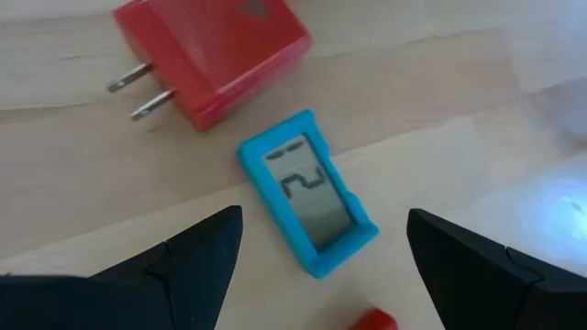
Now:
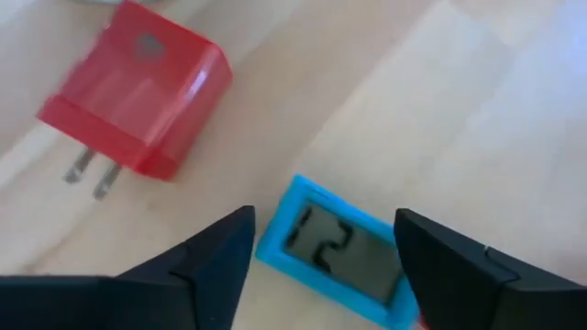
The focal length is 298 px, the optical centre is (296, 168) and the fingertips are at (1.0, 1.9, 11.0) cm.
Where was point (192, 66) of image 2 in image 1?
[286, 44]
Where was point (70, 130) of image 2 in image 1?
[143, 41]
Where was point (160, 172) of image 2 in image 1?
[204, 122]
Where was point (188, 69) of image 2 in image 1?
[280, 44]
